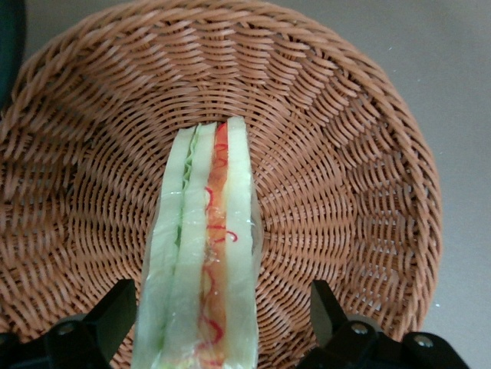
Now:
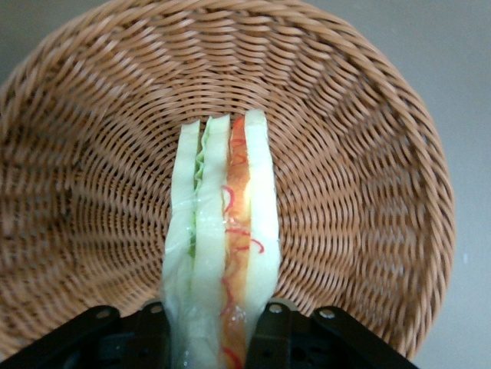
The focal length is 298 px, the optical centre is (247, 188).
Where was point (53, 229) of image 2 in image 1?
[52, 201]
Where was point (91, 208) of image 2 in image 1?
[94, 188]
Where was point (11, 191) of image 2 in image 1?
[20, 157]
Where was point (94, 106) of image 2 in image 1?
[117, 91]
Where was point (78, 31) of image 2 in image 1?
[121, 18]
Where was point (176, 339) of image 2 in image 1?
moved
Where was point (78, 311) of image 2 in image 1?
[60, 285]
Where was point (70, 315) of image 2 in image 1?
[51, 287]
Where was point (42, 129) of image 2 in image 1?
[63, 103]
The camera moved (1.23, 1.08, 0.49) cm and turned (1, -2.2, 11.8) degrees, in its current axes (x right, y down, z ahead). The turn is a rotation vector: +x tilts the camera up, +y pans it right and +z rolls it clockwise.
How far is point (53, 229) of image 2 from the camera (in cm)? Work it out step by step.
Match in image 1: (52, 201)
Lens distortion: small
Corrected for the turn = (52, 201) rotated by (-1, 2.2, -11.8) degrees = (75, 243)
Shift in x = 75 - 53 = 22 px
Pixels from centre = 75 - 247 = -172 px
Depth = (focal length * move right - pixels from centre * move ahead) / shift = (298 * 1.23 - (-172) * 0.49) / 22 = (366.54 - (-84.28)) / 22 = 450.82 / 22 = 20.5 cm
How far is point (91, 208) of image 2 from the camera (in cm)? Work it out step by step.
Match in image 1: (94, 188)
Lens distortion: small
Corrected for the turn = (94, 188) rotated by (-1, 2.2, -11.8) degrees = (112, 223)
Shift in x = 112 - 91 = 21 px
Pixels from centre = 112 - 247 = -135 px
Depth = (focal length * move right - pixels from centre * move ahead) / shift = (298 * 1.23 - (-135) * 0.49) / 21 = (366.54 - (-66.15)) / 21 = 432.69 / 21 = 20.6 cm
